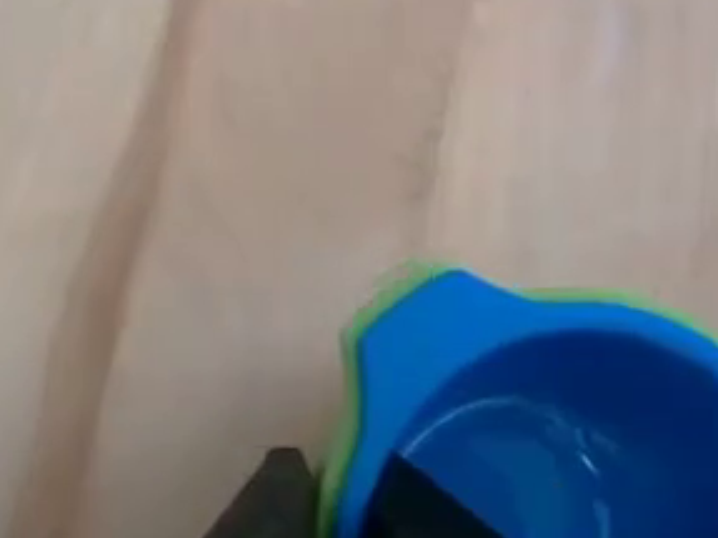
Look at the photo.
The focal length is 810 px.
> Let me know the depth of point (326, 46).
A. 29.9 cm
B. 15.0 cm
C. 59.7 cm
B.
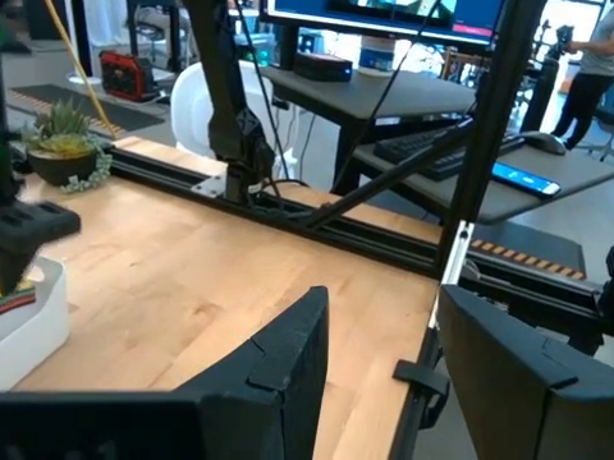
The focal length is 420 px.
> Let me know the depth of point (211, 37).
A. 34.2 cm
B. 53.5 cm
B.
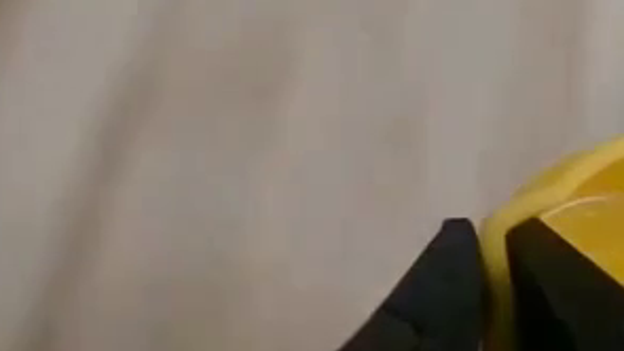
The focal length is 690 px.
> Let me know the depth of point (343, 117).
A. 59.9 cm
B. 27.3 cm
B.
